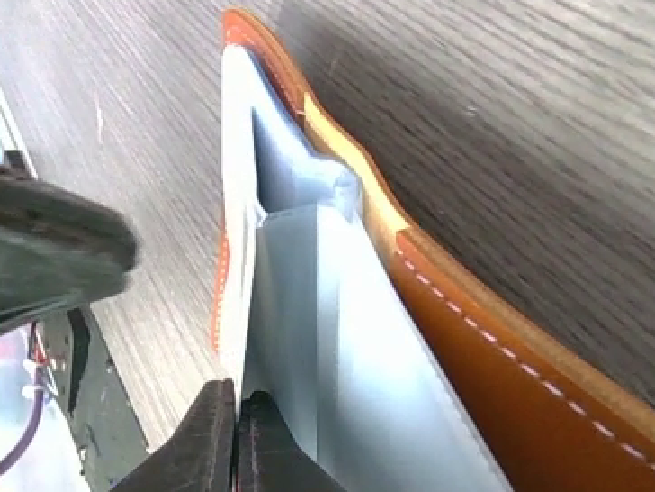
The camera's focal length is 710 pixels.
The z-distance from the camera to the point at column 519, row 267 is 11.8 cm.
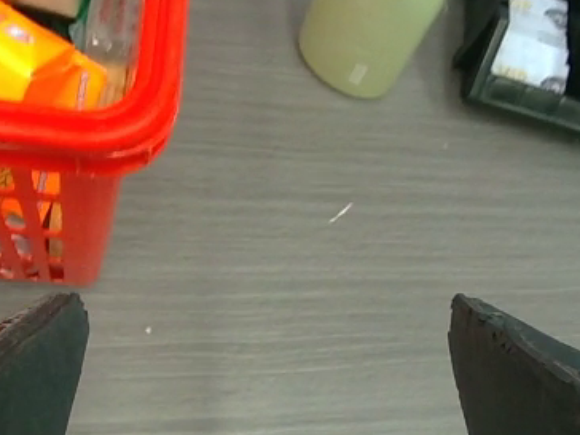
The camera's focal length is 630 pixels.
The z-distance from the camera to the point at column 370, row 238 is 44.8 cm.
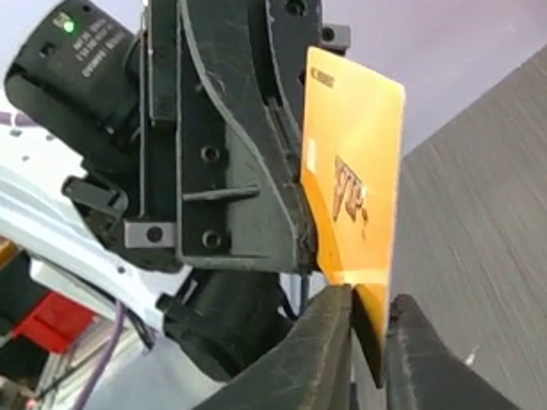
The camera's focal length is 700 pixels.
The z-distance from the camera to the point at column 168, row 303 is 51.0 cm.
